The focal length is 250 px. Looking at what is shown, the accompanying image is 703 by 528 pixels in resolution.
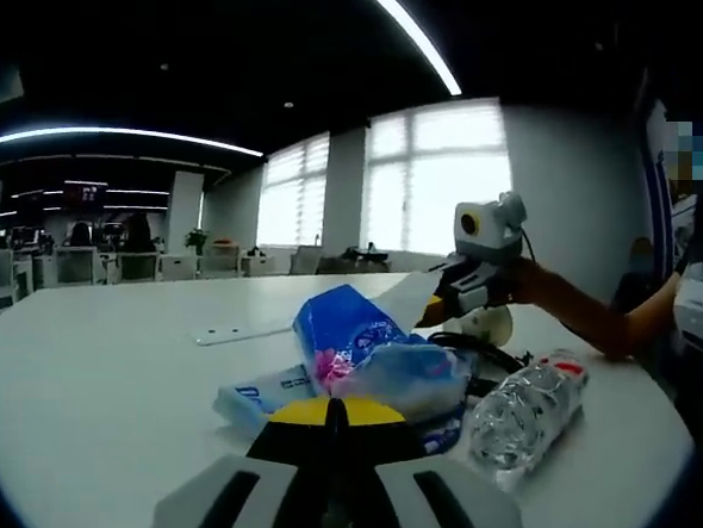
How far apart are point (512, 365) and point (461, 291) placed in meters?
0.119

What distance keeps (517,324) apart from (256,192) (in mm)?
4711

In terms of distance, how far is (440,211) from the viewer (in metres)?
2.415

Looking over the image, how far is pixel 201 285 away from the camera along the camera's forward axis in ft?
2.149

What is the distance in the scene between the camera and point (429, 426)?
5.19 inches

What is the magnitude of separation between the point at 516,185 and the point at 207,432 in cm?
255.1

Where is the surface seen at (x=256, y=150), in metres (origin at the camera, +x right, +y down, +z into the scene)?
(-1.678, -2.069, 4.019)

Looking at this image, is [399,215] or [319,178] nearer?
[399,215]

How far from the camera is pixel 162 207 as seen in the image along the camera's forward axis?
4327mm

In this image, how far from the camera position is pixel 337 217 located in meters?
3.177

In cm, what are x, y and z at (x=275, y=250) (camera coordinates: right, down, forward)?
(-119.9, -21.5, 389.8)

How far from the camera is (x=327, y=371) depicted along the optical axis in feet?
0.415

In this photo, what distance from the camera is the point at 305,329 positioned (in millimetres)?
163

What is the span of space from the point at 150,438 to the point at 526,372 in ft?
0.811

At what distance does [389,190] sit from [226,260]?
2.010m

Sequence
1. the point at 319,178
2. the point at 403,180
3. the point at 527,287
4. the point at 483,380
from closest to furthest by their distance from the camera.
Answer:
the point at 483,380 < the point at 527,287 < the point at 403,180 < the point at 319,178

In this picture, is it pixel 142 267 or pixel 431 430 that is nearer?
pixel 431 430

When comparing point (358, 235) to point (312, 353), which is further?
point (358, 235)

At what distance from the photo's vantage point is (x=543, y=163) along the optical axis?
1.698 metres

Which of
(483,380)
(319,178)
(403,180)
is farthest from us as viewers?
(319,178)

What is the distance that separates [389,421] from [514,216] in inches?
9.91

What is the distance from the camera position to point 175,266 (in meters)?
2.198

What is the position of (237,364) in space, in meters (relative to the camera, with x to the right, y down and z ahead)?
(-0.117, 0.102, 0.228)
